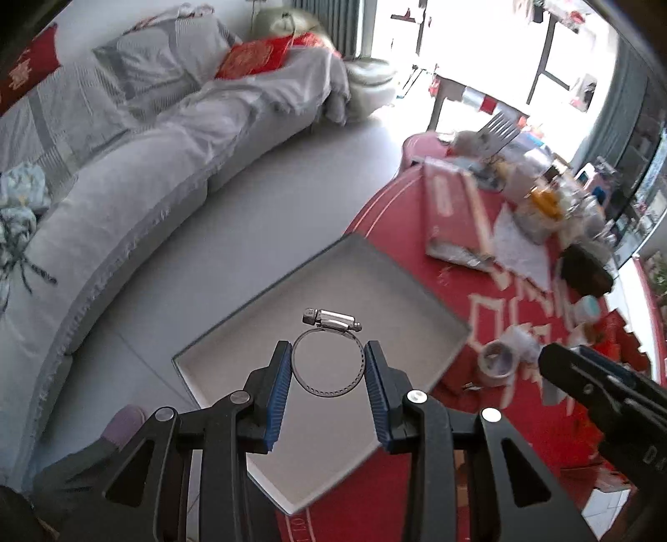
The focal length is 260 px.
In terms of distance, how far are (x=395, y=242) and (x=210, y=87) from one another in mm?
1023

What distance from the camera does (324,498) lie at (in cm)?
19.6

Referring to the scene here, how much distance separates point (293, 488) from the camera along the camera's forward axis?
0.200 m

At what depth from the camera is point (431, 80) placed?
2361mm

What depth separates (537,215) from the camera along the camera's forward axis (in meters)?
0.377

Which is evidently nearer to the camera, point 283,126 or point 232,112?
point 232,112

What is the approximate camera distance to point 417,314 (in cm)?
31.6

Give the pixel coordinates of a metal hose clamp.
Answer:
(327,363)

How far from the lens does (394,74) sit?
1517 mm

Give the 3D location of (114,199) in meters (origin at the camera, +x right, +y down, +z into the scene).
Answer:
(-0.566, -0.227, 0.480)

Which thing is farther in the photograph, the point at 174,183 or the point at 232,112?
the point at 232,112

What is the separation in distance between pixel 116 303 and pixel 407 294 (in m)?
1.024

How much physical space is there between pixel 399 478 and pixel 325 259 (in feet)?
0.944

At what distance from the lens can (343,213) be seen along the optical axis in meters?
1.078

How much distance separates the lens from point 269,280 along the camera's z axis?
866mm

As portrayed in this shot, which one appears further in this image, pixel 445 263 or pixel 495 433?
pixel 445 263

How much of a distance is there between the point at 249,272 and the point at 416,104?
105.97 inches

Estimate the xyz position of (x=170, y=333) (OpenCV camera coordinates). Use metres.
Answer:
(-0.516, 0.160, 0.724)
